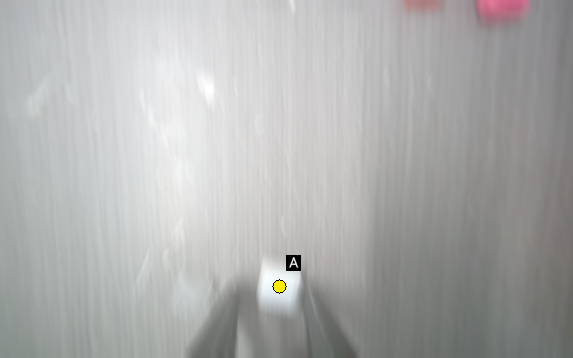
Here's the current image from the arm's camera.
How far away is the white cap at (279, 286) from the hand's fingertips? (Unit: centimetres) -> 0.8 cm.
